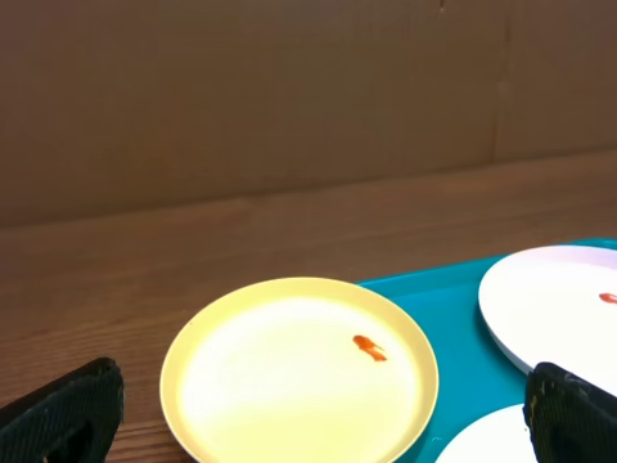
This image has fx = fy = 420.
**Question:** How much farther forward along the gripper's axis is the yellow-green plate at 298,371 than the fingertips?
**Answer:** 16.1 cm along the approach axis.

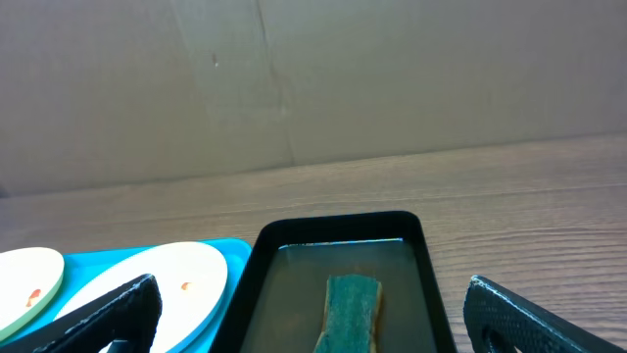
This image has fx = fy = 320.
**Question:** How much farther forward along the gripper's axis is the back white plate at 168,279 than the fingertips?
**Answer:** 22.9 cm along the approach axis.

